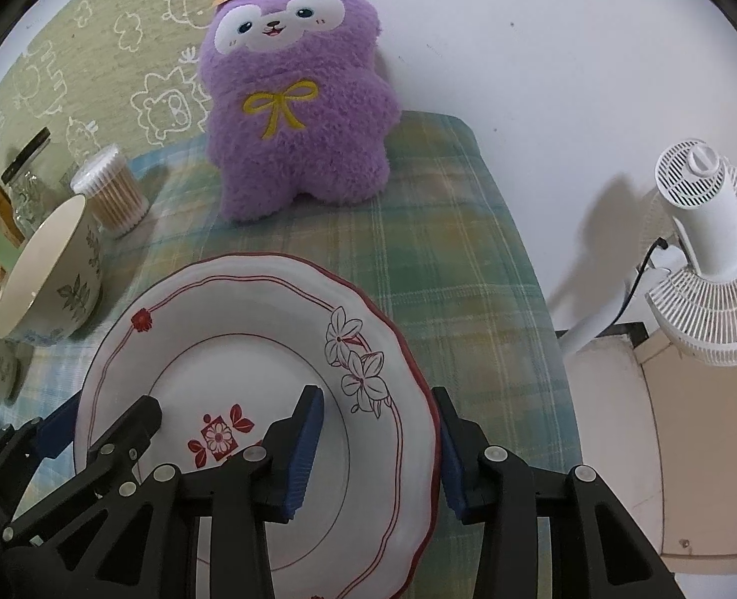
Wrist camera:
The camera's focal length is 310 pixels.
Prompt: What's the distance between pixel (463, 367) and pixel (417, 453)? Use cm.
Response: 6.1

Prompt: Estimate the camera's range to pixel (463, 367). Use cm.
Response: 13.6

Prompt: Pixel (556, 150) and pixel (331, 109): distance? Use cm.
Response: 31.1

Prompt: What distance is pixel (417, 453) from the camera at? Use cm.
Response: 8.5

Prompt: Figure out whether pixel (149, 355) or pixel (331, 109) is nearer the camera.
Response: pixel (149, 355)

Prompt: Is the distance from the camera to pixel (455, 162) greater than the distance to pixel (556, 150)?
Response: No.

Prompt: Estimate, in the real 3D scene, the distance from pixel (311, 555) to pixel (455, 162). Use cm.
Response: 26.0

